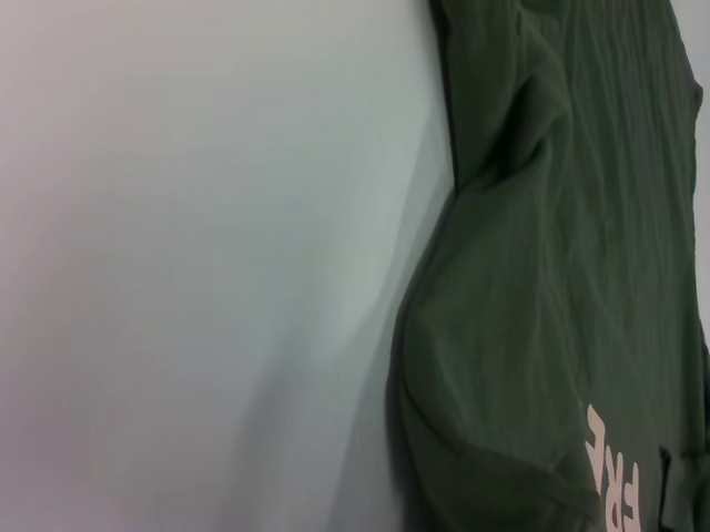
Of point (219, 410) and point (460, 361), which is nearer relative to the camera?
point (219, 410)

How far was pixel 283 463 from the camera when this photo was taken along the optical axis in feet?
0.54

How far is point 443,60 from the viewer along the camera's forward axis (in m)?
0.25

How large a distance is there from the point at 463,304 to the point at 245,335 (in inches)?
3.34

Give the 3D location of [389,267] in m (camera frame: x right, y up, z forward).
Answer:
(0.013, 0.001, 0.209)

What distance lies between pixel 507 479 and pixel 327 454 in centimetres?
6.4

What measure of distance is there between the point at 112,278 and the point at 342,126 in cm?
8.9

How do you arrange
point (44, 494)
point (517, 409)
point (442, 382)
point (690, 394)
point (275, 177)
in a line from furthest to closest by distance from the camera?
point (690, 394)
point (517, 409)
point (442, 382)
point (275, 177)
point (44, 494)

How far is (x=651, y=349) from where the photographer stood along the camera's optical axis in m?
0.47

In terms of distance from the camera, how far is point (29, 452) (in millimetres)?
114

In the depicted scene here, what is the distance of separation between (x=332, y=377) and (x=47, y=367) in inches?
3.18

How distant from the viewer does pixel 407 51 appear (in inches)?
9.03

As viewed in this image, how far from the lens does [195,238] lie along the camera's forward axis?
14.7cm

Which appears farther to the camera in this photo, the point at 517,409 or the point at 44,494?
the point at 517,409

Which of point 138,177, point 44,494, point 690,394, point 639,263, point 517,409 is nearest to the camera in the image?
point 44,494

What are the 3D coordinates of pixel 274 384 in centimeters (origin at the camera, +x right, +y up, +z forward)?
(-1.8, -2.7, 16.3)

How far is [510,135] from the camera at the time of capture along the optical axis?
0.817ft

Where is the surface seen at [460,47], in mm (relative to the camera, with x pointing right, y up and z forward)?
(41, 81, 245)

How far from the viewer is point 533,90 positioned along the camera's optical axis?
10.09 inches

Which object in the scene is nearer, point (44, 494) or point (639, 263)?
point (44, 494)

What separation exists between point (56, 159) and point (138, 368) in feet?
0.14

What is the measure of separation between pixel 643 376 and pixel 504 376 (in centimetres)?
25.3

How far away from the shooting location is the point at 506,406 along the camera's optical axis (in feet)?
0.76
